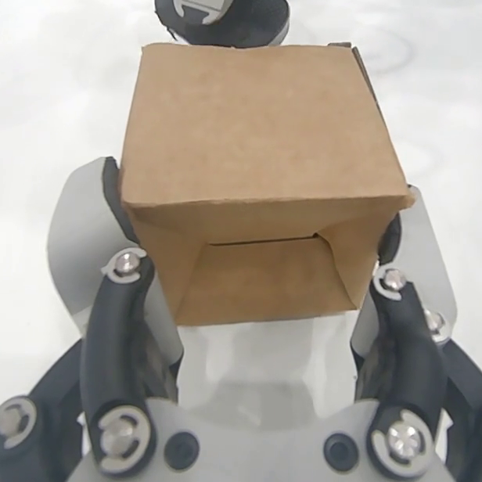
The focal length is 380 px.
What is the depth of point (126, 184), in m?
0.095
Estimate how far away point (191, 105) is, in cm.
11.7
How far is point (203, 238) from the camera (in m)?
0.110
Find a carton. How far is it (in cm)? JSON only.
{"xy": [257, 121], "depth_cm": 11.1}
